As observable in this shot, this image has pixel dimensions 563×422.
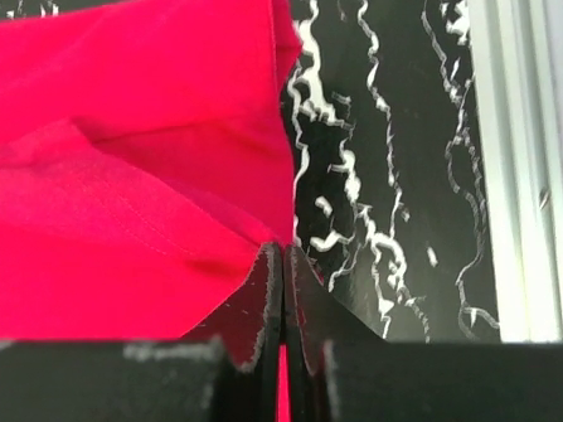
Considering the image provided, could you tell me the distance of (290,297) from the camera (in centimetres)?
10.4

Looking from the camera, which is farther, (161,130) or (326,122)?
(326,122)

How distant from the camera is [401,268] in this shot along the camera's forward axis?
286mm

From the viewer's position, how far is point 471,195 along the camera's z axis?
288 millimetres

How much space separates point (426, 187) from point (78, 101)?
19.6 centimetres

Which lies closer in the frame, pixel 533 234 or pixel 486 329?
pixel 486 329

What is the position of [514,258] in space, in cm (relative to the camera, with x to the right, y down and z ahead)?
(14.0, 2.9, 29.4)

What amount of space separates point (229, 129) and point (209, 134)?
10mm

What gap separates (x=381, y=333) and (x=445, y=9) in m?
0.195

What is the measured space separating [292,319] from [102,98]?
7.69 inches

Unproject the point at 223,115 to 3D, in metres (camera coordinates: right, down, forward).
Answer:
(-0.029, -0.048, 0.243)

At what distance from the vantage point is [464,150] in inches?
11.33

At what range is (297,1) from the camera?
0.937 feet

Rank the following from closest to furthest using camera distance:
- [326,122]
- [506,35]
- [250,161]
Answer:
[250,161]
[326,122]
[506,35]

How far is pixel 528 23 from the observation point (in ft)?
1.058

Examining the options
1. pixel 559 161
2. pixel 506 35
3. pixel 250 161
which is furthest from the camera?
pixel 559 161

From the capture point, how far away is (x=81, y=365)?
0.111ft

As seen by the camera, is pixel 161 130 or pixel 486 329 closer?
pixel 161 130

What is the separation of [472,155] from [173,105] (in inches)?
6.84

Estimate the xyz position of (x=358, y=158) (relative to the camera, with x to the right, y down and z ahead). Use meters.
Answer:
(0.045, -0.031, 0.286)

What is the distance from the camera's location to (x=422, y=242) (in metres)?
0.286

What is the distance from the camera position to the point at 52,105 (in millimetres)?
251

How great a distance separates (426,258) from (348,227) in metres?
0.049
